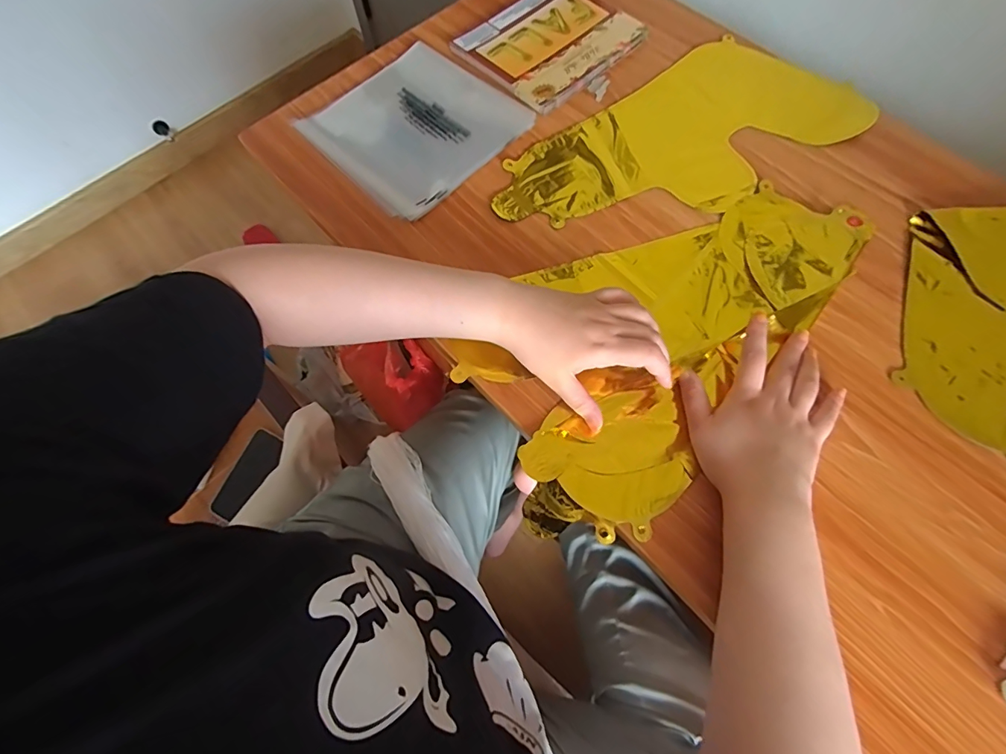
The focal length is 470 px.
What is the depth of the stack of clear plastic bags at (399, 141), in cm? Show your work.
Edge pixels: (293, 125), (534, 112)
Actual span ≈ 28.0 cm
Span in pixels = √((534 - 293)² + (125 - 112)²) = 241 px
Distance from the camera = focal length × actual span / span in pixels = 470 × 28.0 / 241 = 54.6 cm
